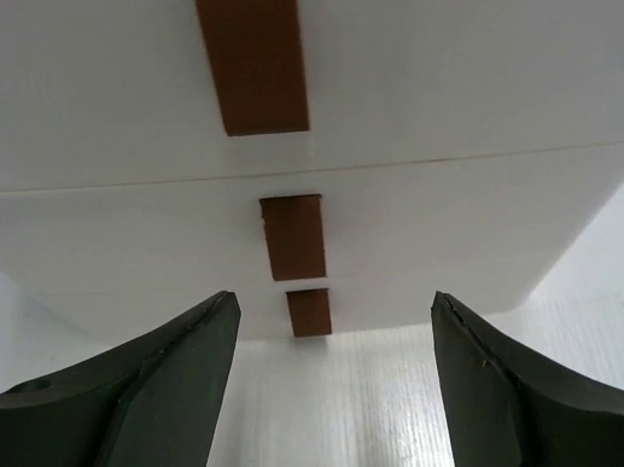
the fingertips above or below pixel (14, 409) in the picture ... above
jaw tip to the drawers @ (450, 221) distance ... 6.4 centimeters
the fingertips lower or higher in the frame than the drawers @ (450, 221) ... lower
